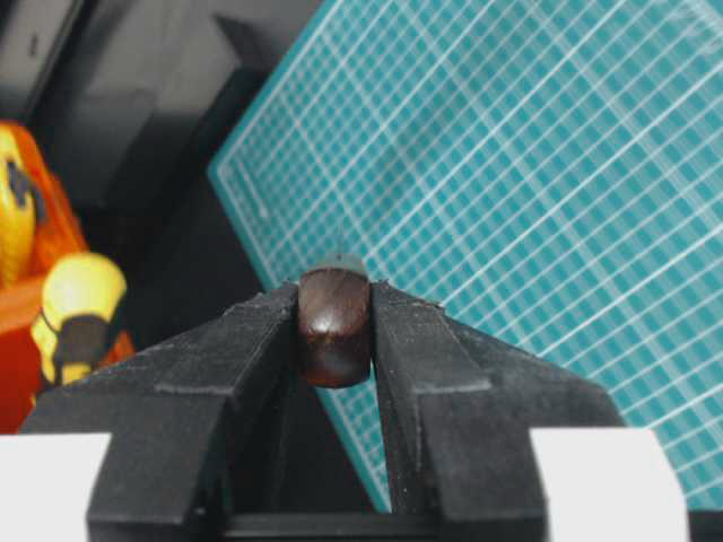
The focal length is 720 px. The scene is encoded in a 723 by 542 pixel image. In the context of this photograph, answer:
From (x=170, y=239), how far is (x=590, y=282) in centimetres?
33.0

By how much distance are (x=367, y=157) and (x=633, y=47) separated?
152 mm

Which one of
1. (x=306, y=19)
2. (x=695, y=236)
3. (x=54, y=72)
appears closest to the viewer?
(x=695, y=236)

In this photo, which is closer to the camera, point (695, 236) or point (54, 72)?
point (695, 236)

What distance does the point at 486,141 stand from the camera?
349 millimetres

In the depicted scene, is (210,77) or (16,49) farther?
(16,49)

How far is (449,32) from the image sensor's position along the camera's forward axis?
1.180 feet

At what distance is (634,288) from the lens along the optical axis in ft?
0.99

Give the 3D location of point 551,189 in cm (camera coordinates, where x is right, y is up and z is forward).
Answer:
(9.2, 3.5, 32.6)

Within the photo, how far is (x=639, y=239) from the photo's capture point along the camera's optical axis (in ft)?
0.98

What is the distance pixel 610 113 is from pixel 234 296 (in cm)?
27.9

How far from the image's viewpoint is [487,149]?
1.143 ft

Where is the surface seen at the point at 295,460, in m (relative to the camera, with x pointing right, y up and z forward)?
(-0.034, -0.125, 0.464)

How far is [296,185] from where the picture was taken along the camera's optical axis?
1.448ft

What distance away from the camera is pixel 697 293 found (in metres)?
0.28

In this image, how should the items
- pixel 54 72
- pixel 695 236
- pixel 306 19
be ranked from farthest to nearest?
pixel 54 72, pixel 306 19, pixel 695 236

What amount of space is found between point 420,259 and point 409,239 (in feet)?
0.04

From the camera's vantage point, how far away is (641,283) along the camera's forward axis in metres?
0.30

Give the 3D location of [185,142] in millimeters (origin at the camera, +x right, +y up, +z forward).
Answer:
(-109, 83, 480)

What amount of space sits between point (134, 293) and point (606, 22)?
0.41 metres

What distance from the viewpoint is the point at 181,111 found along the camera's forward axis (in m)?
0.47

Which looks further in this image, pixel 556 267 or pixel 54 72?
pixel 54 72

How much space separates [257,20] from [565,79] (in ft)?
0.72
